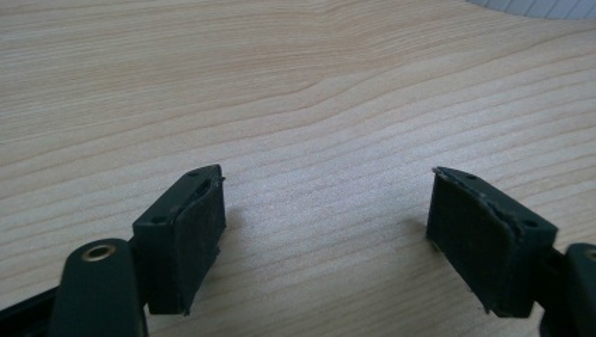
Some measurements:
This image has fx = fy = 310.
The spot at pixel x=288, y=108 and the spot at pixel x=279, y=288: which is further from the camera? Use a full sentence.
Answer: Of the spot at pixel x=288, y=108 and the spot at pixel x=279, y=288, the one with the larger depth is the spot at pixel x=288, y=108.
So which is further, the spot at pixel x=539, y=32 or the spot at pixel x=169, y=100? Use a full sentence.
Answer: Comparing how far the spot at pixel x=539, y=32 and the spot at pixel x=169, y=100 are from the camera, the farther is the spot at pixel x=539, y=32.
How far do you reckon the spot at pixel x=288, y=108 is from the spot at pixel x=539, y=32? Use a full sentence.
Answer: The direct distance between the spot at pixel x=288, y=108 and the spot at pixel x=539, y=32 works out to 0.141 meters.
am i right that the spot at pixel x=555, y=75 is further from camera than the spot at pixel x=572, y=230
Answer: Yes
